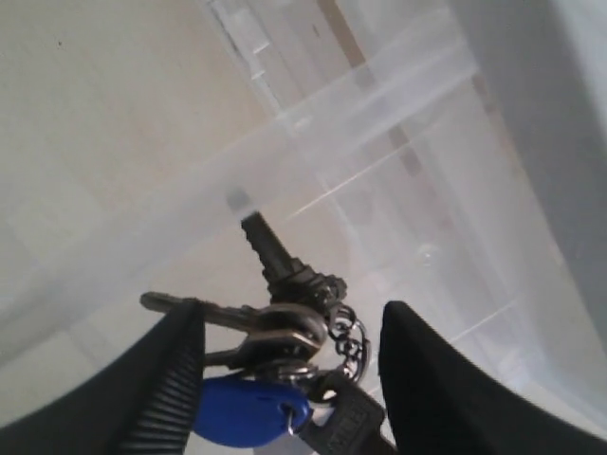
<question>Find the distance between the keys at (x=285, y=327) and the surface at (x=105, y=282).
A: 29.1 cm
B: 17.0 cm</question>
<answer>B</answer>
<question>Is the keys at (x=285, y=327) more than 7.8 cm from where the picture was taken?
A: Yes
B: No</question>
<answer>A</answer>
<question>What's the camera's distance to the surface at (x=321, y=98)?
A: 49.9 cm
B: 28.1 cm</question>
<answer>B</answer>
